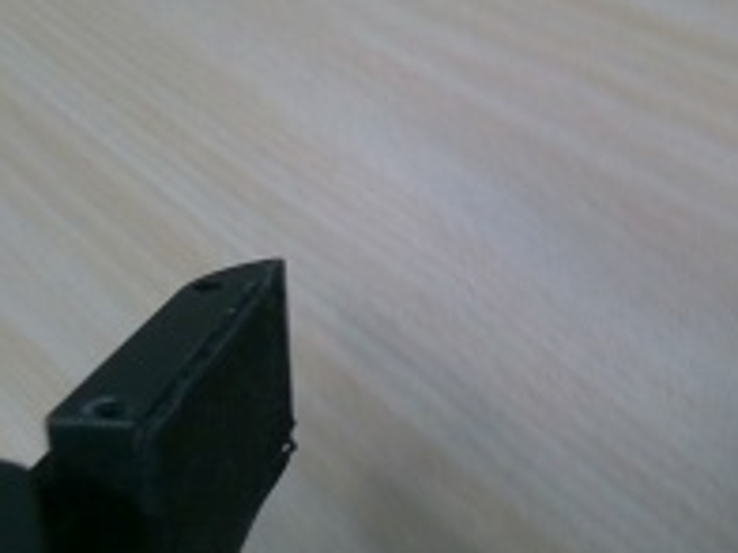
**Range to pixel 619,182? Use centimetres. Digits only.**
13.4

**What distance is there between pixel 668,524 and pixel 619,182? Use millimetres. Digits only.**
57

